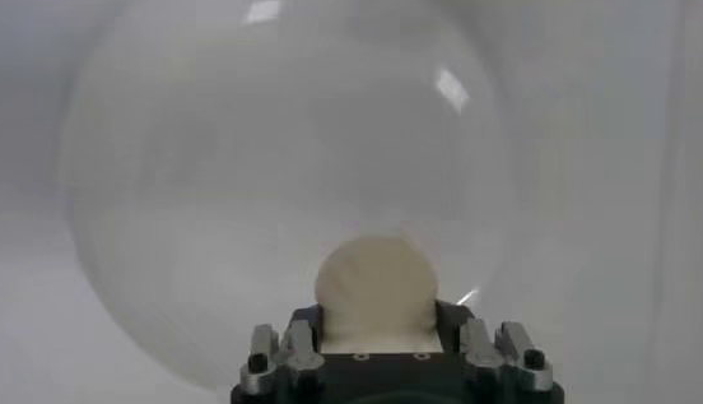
> How far off is the plate at (180, 204) from the surface at (105, 367)? (Unit: mm) Leave out the unit.
131
> How far off is the surface at (148, 224) from the surface at (513, 177)? (Unit: mm) Leave out the unit.
289
> How far off is the surface at (604, 282) from the surface at (422, 9)? (Unit: mm) Leave out the unit.
280
> How far off is the surface at (544, 245) from the surface at (619, 138)? (Unit: mm) Leave out the unit.
114
> What's the z-distance of the plate at (180, 204) from the camera? (Unit: mm) Leave out the unit.
308
